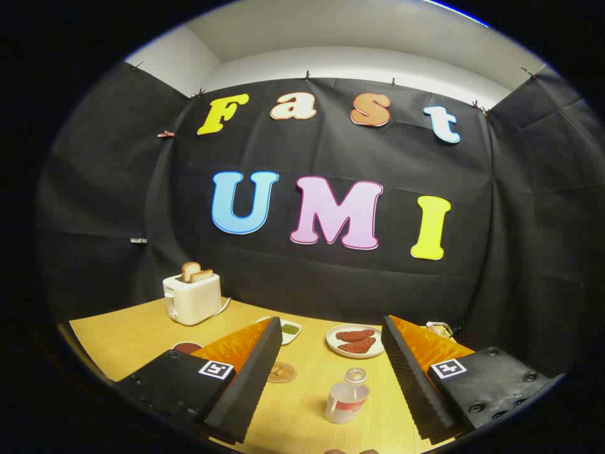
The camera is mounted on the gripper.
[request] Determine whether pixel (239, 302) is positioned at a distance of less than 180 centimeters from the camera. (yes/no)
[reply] Yes.
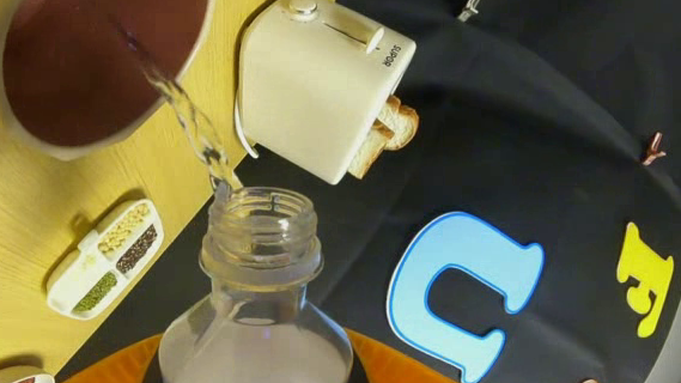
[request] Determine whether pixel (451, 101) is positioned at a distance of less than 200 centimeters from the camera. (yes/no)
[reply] Yes.
